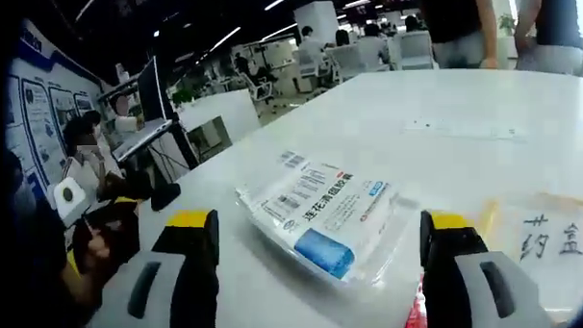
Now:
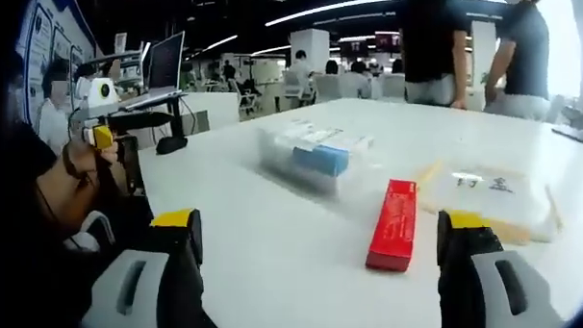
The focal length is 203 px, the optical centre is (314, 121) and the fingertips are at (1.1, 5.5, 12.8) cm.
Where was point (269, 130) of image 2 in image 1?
[256, 182]
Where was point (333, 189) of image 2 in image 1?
[342, 290]
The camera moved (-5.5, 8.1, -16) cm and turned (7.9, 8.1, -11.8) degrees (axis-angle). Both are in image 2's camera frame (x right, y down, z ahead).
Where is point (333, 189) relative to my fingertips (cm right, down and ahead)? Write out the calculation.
Match in image 1: (342, 290)
Lens distortion: too large to triangulate
Depth ≈ 28.0 cm
Right of the camera ≈ 2.7 cm
Down from the camera ≈ 9.7 cm
Offset = (right, down, depth) - fingertips = (2.7, 9.7, 28.0) - (1.1, 5.5, 12.8) = (1.6, 4.2, 15.2) cm
Would the fingertips close on that exact spot? no
